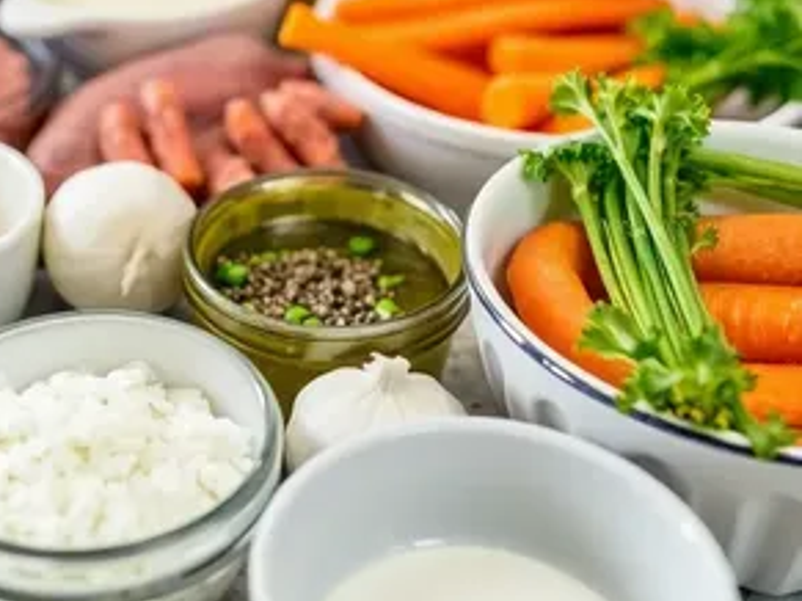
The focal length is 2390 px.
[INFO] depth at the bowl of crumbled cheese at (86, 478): 667 millimeters.
